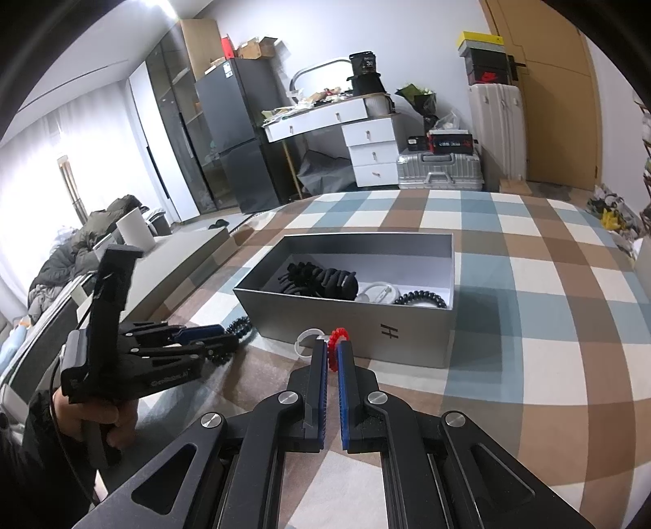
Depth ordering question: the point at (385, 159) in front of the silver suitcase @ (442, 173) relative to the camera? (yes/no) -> no
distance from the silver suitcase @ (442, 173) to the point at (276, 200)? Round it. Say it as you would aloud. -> one hundred thirty-six centimetres
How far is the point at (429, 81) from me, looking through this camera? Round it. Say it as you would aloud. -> one hundred twenty-eight centimetres
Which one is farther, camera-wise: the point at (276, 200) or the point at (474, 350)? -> the point at (276, 200)
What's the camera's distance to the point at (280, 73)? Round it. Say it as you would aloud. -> one hundred sixty-six centimetres
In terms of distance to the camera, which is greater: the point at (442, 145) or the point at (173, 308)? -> the point at (442, 145)
